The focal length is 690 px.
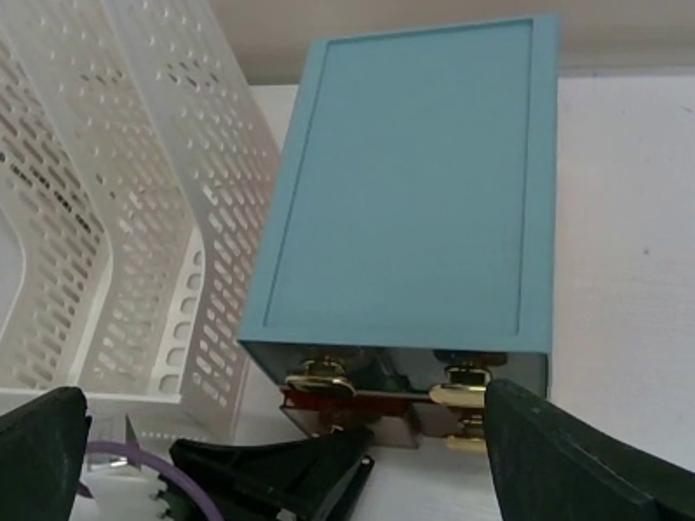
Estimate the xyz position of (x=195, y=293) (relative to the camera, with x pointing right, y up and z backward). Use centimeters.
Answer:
(-12.7, -2.8, -56.9)

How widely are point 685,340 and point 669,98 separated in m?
0.210

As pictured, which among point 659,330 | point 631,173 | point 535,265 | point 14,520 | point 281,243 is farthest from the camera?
point 631,173

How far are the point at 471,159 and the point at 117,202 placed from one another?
259 millimetres

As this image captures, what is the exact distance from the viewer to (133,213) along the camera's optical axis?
0.520m

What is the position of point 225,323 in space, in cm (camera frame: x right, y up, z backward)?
(-8.9, -4.6, -49.7)

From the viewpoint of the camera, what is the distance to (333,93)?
17.70 inches

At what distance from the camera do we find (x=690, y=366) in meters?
0.448

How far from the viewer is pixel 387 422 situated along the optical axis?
0.435 m

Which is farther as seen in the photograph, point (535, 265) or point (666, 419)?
point (666, 419)

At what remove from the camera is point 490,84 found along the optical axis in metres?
0.420

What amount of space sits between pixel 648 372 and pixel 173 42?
1.218 feet

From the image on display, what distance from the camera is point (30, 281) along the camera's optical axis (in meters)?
0.526

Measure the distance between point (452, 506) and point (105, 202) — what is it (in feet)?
1.036

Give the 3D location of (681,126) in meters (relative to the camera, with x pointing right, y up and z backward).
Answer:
(0.255, 0.102, -0.546)

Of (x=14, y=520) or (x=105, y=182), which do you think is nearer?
(x=14, y=520)

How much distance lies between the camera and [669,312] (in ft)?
1.543

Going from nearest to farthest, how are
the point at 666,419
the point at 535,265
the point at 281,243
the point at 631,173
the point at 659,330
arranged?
the point at 535,265 < the point at 281,243 < the point at 666,419 < the point at 659,330 < the point at 631,173

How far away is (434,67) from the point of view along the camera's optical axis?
0.440 meters

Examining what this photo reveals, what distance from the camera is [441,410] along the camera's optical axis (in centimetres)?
41.2

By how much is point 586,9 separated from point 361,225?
32.6cm

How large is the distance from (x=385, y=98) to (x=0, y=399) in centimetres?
33.9

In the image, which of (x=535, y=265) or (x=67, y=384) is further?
(x=67, y=384)
